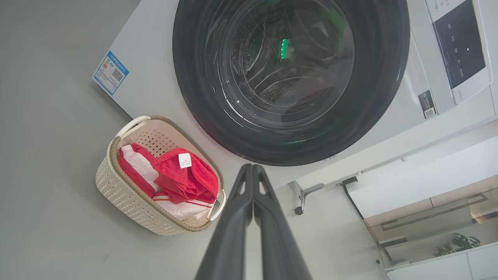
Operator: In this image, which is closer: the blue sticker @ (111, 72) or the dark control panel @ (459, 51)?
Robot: The dark control panel
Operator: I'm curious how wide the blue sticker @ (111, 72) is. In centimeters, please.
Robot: Approx. 7.6 centimeters
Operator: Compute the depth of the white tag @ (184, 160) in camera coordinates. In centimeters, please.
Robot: Approx. 40.0 centimeters
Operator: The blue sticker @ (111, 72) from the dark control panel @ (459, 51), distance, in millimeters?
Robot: Approx. 840 millimeters
